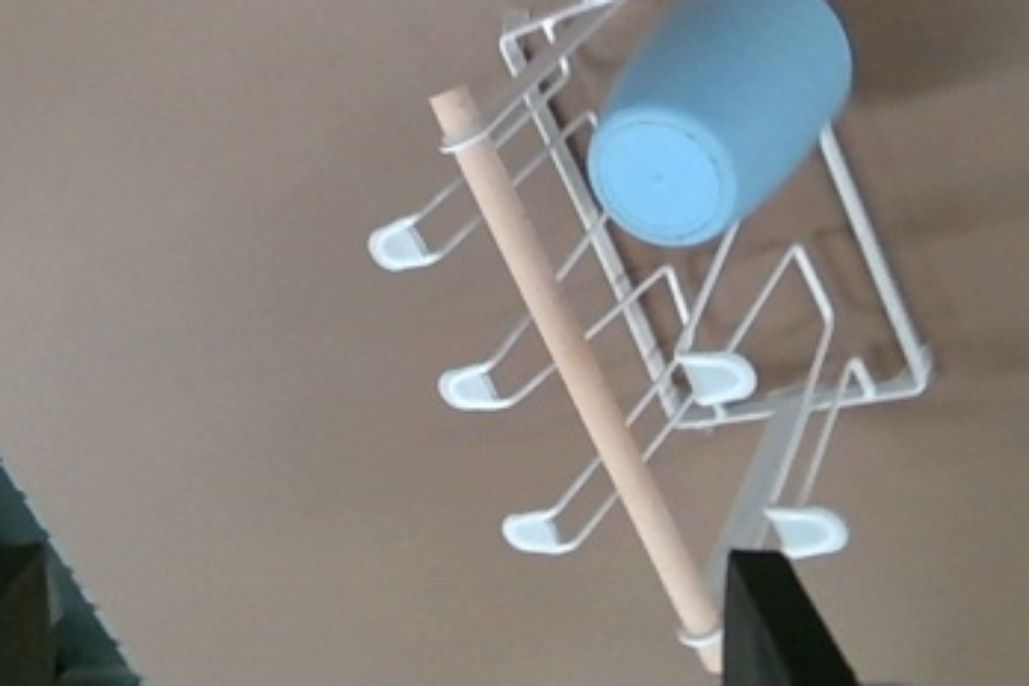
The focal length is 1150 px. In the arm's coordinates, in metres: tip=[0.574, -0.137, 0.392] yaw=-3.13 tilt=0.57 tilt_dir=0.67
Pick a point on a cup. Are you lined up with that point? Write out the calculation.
Cup: pixel (720, 107)
Where the gripper would land: (824, 17)
Offset right in the image ~ -0.016 m
Offset up in the image ~ -0.008 m
Image right, in the arm's axes = (cos(yaw), sin(yaw)) = (cos(-3.13), sin(-3.13)) = (-1.000, -0.012)
Image up, in the arm's axes = (-sin(yaw), cos(yaw)) = (0.012, -1.000)
Move = offset right * image right + offset up * image up = -0.016 * (-1.000, -0.012) + (-0.008) * (0.012, -1.000) = (0.016, 0.008) m
New position = tip + move = (0.574, -0.137) + (0.016, 0.008) = (0.590, -0.129) m
Length of the move = sqrt(0.016**2 + 0.008**2) = 0.018 m
Lined up (within 0.02 m)? 0.018 < 0.02, so yes
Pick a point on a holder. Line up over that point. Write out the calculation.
Holder: pixel (545, 320)
Where the gripper would land: (824, 17)
Offset right in the image ~ -0.066 m
Offset up in the image ~ -0.087 m
Image right, in the arm's axes = (cos(yaw), sin(yaw)) = (cos(-3.13), sin(-3.13)) = (-1.000, -0.012)
Image up, in the arm's axes = (-sin(yaw), cos(yaw)) = (0.012, -1.000)
Move = offset right * image right + offset up * image up = -0.066 * (-1.000, -0.012) + (-0.087) * (0.012, -1.000) = (0.065, 0.088) m
New position = tip + move = (0.574, -0.137) + (0.065, 0.088) = (0.639, -0.049) m
Length of the move = sqrt(0.065**2 + 0.088**2) = 0.109 m
Lined up already (within 0.02 m)? 0.109 >= 0.02, so no
